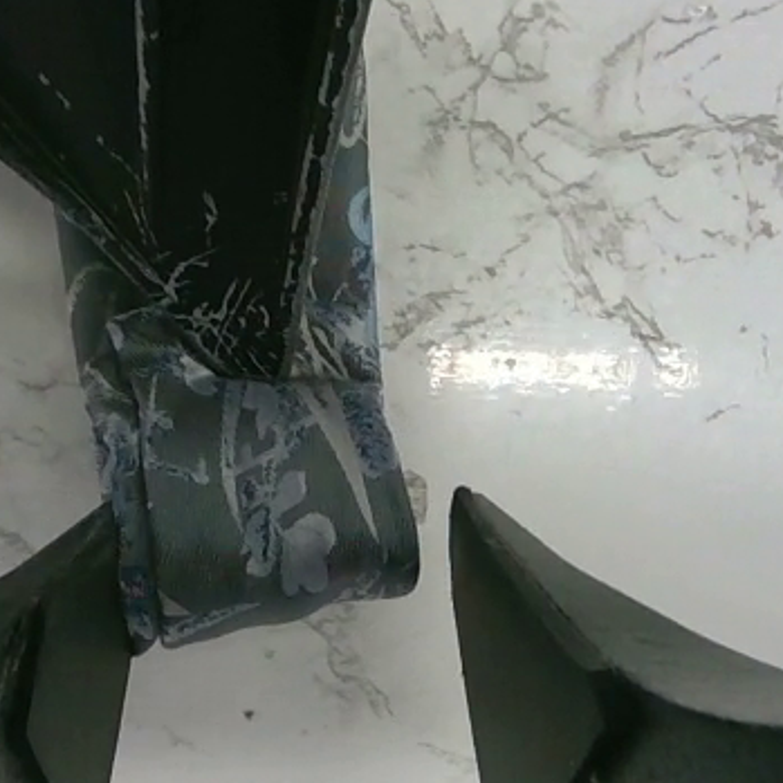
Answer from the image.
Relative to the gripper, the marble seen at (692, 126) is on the right.
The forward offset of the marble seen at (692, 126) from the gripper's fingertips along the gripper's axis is 57mm.
